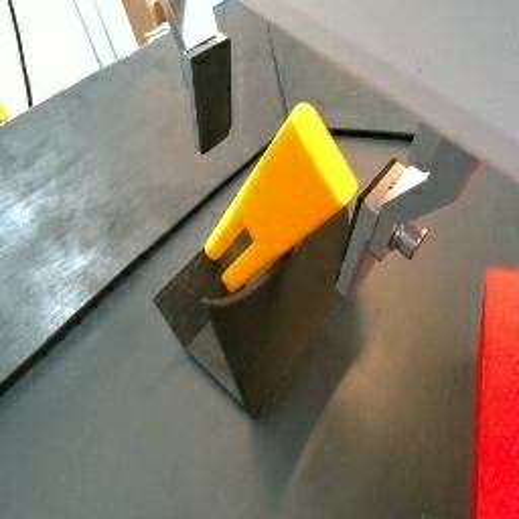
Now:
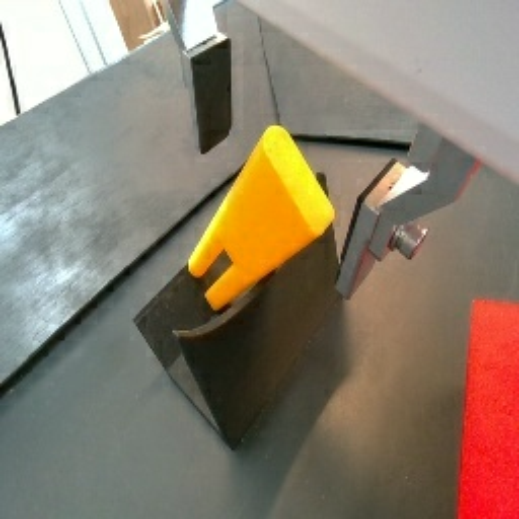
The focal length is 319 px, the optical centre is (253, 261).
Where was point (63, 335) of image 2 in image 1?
[80, 319]
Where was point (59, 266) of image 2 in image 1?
[75, 252]
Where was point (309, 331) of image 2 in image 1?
[324, 309]
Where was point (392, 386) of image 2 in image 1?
[406, 357]
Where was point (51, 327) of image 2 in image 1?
[68, 311]
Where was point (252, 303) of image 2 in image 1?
[274, 277]
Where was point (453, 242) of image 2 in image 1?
[461, 226]
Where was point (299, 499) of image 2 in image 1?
[320, 462]
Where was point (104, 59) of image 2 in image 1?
[114, 54]
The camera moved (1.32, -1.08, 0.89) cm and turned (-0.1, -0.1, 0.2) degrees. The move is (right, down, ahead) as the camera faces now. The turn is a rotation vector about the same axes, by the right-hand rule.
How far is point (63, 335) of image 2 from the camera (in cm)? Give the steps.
Same point in image 1: (80, 319)
Lens distortion: small, but non-square pixels can throw off triangulation
Depth by eye ≈ 33.1 cm
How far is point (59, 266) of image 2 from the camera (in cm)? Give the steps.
Same point in image 1: (75, 252)
Lens distortion: small
With the camera's turn undone = (75, 252) rotated by (0.1, 0.1, -0.2) degrees = (76, 252)
Disparity in x = 76 − 59 = 17 px
Pixels from centre = 76 − 253 = -177 px
Depth = (focal length × move right − pixels from centre × move ahead) ÷ disparity = (319 × 1.32 − (-177) × 0.89) ÷ 17 = (421.08 − (-157.53)) ÷ 17 = 578.61 ÷ 17 = 34.0 cm
